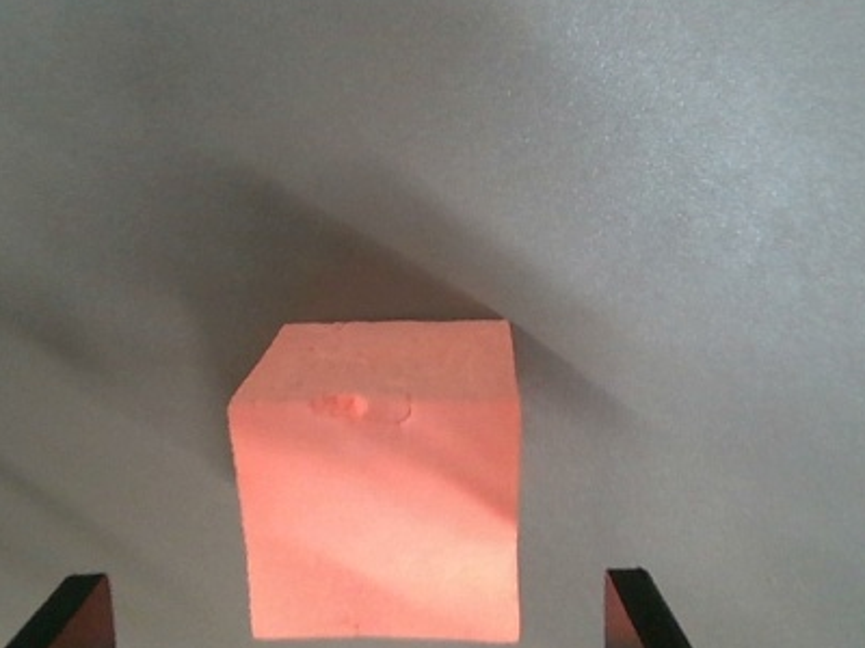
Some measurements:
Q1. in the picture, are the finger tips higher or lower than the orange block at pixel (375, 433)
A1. lower

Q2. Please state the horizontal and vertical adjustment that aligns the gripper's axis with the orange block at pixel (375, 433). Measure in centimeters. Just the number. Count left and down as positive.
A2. [-0.2, -2.7]

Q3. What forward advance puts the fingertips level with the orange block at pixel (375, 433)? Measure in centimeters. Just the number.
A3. 1.5

